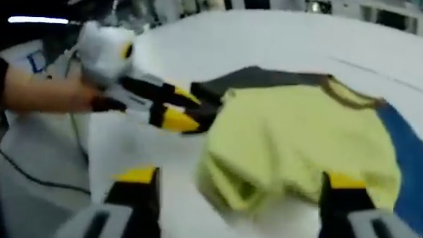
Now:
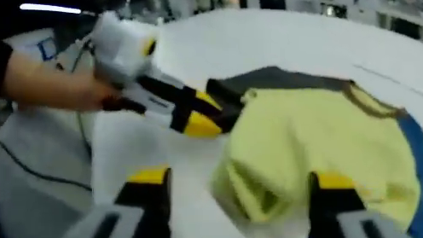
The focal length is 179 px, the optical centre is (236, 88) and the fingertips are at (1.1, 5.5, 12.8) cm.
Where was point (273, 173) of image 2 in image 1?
[252, 166]
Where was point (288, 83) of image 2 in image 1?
[267, 81]
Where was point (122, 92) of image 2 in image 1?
[105, 93]
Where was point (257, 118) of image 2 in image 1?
[236, 116]
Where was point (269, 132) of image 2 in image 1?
[244, 128]
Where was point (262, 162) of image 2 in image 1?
[240, 156]
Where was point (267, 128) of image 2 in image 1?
[242, 124]
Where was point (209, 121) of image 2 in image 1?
[188, 118]
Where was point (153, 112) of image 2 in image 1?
[133, 109]
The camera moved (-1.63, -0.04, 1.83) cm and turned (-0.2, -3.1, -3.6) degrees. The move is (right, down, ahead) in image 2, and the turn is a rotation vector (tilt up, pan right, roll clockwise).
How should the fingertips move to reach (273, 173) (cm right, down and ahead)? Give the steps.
Same point in image 1: (252, 166)
Lens distortion: too large to triangulate
Depth by eye ≈ 14.0 cm
Right of the camera ≈ 3.2 cm
Down from the camera ≈ 7.3 cm
Offset = (right, down, depth) − fingertips = (3.2, 7.3, 14.0) − (1.1, 5.5, 12.8) = (2.1, 1.8, 1.2) cm
Between the fingers? maybe
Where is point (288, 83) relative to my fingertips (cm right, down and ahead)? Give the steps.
Same point in image 1: (267, 81)
Lens distortion: small
With the camera's turn undone = (267, 81) rotated by (0.2, 3.1, 3.6) degrees = (277, 83)
Disparity in x = 277 − 288 = -11 px
Pixels from centre = 277 − 236 = 41 px
Depth = (focal length × move right − pixels from centre × move ahead) / disparity = (179 × (-1.63) − 41 × 1.83) / (-11) = (-291.77 − 75.03) / (-11) = -366.8 / (-11) = 33.3 cm
Right of the camera ≈ 10.0 cm
Down from the camera ≈ -1.0 cm
Offset = (right, down, depth) − fingertips = (10.0, -1.0, 33.3) − (1.1, 5.5, 12.8) = (8.9, -6.5, 20.5) cm
Between the fingers? no
